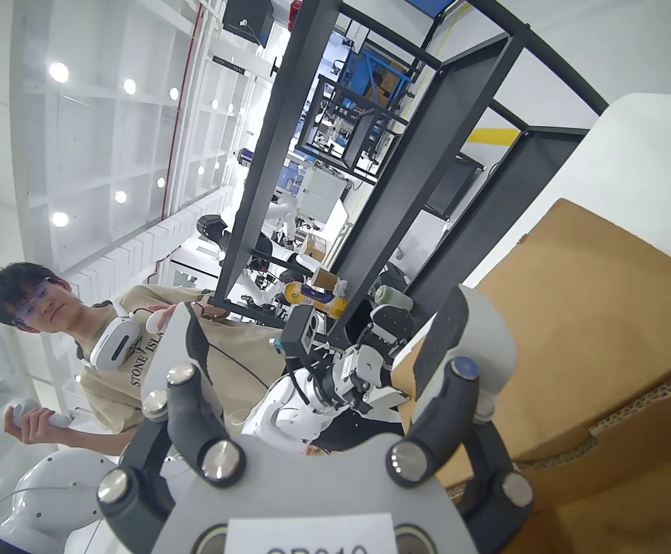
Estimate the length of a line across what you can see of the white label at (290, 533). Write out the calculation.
Actual size ≈ 3.2 cm
Edge pixels: (227, 533), (394, 533)
Size in pixels = 394 - 227 = 167 px
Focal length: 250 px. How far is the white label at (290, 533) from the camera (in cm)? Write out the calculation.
Distance = focal length * actual size / size in pixels = 250 * 3.2 / 167 = 4.8 cm
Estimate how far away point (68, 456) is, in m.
0.35
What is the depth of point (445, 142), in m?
0.47
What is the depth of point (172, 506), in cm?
6.3
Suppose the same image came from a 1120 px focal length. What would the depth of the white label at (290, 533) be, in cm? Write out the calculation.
Distance = focal length * actual size / size in pixels = 1120 * 3.2 / 167 = 21.5 cm
